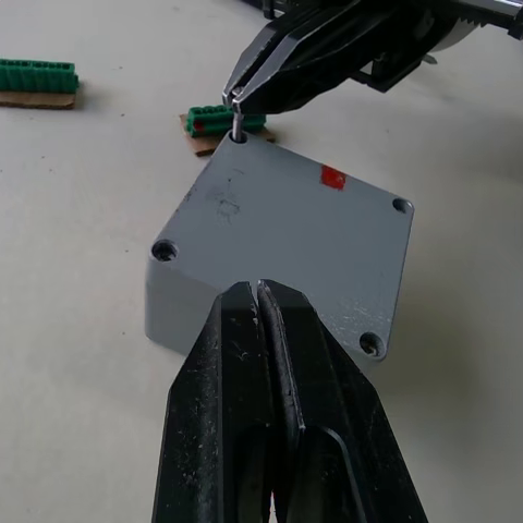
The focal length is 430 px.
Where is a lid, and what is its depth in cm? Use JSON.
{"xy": [302, 234], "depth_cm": 14.1}
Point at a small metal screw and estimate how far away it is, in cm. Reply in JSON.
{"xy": [236, 126], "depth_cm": 16.2}
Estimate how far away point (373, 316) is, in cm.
12.8
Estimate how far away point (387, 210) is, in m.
0.15
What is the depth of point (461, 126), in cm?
29.5
